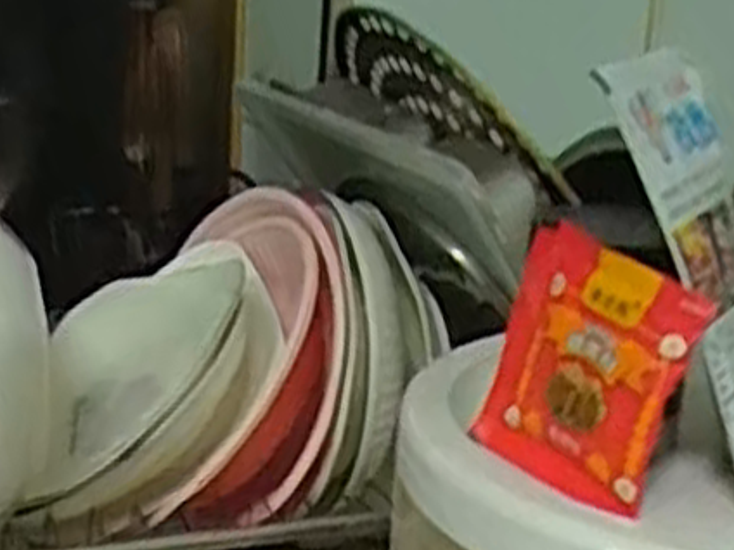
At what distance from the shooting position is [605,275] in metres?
0.410

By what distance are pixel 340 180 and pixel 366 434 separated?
0.436 feet

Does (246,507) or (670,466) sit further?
(246,507)

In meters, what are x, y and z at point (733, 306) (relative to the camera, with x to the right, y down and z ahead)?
(0.118, 0.010, 0.421)

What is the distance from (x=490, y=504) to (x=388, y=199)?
210 millimetres

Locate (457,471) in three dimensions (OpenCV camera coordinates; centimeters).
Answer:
(3.1, 6.6, 43.8)

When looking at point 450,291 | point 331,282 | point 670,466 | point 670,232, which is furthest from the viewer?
point 450,291

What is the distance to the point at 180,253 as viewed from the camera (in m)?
0.649

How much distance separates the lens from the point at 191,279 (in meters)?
0.627

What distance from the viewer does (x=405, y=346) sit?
0.612m

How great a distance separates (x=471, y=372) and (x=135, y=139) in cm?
28.3

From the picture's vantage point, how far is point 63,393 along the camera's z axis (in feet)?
2.121

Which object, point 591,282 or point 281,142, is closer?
point 591,282

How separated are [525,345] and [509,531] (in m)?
0.062

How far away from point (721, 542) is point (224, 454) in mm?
248

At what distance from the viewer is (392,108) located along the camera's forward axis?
0.638 metres

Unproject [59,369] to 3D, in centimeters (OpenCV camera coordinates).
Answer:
(-15.3, 4.7, 64.7)

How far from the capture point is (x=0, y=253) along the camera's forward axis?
47.8cm

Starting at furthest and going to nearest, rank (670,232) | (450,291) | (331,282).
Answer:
(450,291), (331,282), (670,232)

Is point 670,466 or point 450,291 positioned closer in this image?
point 670,466

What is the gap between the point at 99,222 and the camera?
76.3 centimetres

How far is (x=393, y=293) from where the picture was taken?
600mm

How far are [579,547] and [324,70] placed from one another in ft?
1.210
